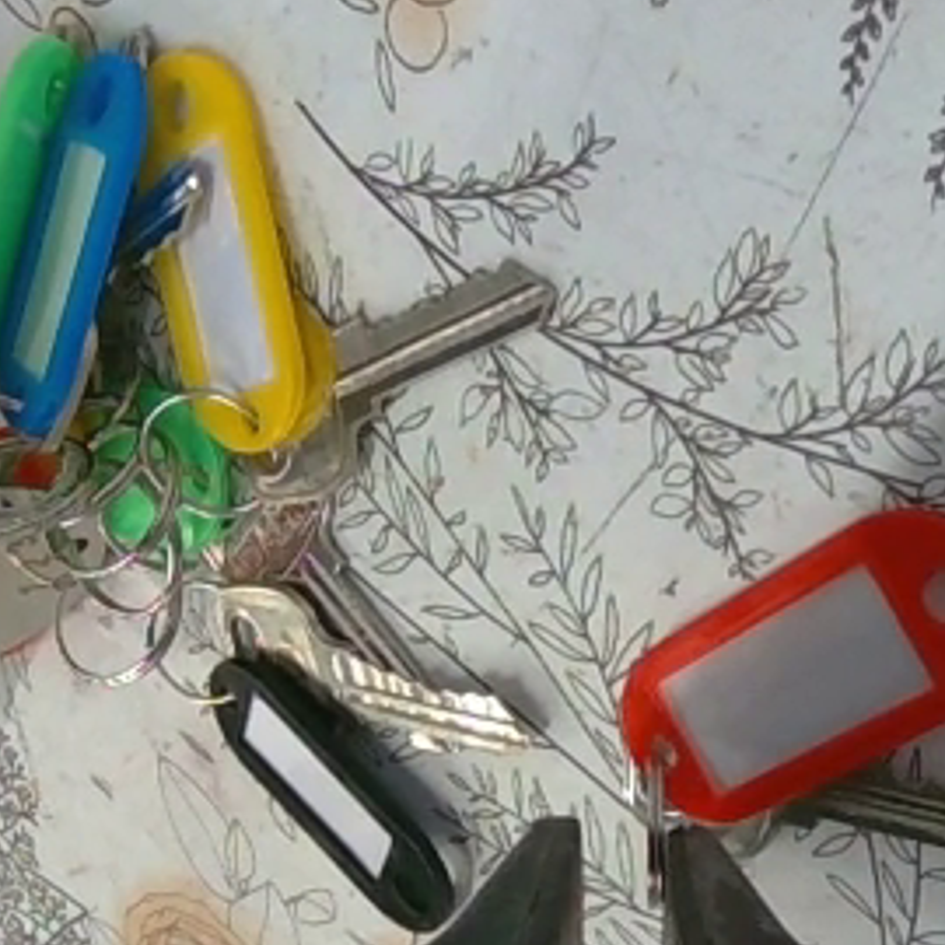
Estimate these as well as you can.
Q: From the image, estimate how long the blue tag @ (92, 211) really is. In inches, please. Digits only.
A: 1.9
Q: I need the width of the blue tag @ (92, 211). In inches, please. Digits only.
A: 0.4
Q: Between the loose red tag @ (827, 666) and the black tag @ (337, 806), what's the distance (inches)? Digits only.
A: 3.1
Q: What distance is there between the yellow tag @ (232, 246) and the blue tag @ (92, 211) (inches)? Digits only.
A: 0.7
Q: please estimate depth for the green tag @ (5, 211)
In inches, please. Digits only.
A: 6.4
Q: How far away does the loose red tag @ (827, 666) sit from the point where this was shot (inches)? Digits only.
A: 5.5
